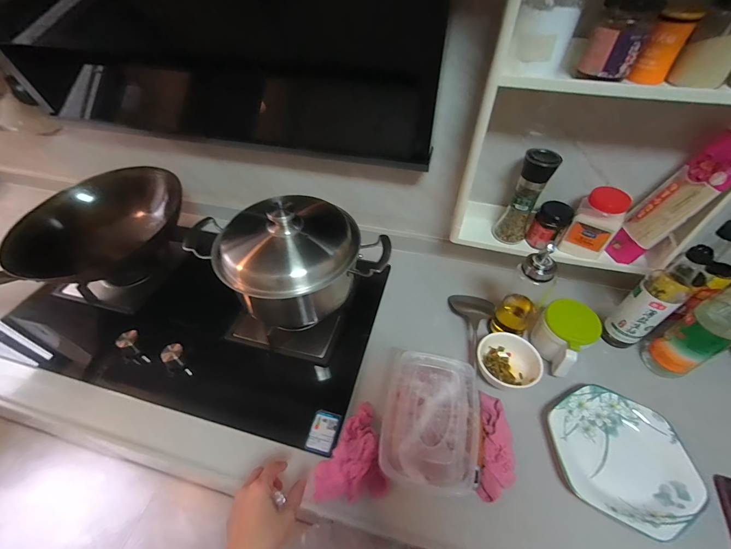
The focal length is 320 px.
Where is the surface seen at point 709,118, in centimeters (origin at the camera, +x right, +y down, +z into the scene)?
(49.8, -22.6, 46.6)

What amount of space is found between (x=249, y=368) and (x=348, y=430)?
726mm

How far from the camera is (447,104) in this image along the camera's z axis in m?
0.602

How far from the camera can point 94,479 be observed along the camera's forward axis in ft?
4.246

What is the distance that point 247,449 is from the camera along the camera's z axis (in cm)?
54.8

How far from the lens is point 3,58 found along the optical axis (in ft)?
2.335

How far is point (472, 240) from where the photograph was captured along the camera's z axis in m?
0.689

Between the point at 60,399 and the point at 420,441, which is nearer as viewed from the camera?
the point at 420,441

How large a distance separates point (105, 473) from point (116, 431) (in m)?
1.107

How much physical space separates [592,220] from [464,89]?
0.346m

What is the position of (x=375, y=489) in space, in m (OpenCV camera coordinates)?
(0.015, 0.334, 0.501)

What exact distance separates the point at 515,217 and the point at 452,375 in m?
0.345

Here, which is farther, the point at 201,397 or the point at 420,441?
the point at 201,397

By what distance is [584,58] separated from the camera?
465 millimetres

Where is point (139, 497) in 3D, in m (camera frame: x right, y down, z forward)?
(-0.881, 0.867, 1.253)

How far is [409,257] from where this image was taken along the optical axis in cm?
81.5

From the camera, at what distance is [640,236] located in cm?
62.0

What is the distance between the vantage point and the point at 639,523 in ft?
1.495

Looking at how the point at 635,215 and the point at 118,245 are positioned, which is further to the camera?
the point at 118,245

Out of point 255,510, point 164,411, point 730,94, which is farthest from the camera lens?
point 164,411

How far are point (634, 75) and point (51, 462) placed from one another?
2.182 metres

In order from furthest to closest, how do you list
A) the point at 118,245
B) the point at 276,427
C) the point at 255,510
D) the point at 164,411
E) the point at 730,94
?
the point at 276,427 > the point at 118,245 > the point at 164,411 > the point at 730,94 > the point at 255,510

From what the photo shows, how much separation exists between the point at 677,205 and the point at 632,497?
486 millimetres
